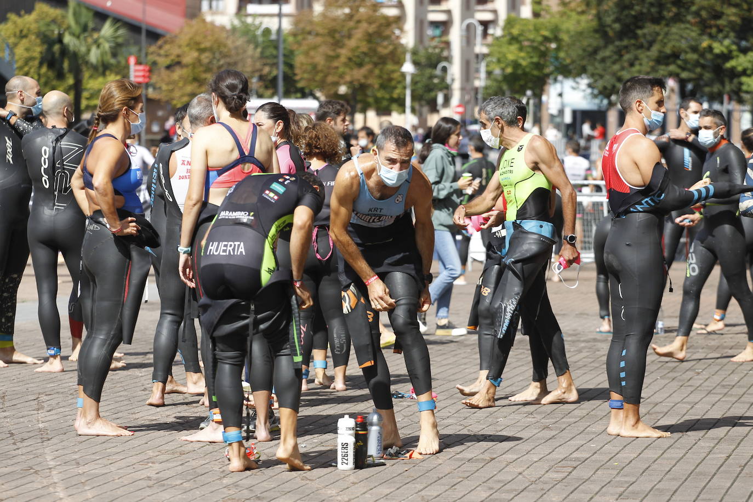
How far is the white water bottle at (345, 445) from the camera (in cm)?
1184.4
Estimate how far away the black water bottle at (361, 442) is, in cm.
1202.3
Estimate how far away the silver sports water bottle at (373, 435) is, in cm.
1221.1
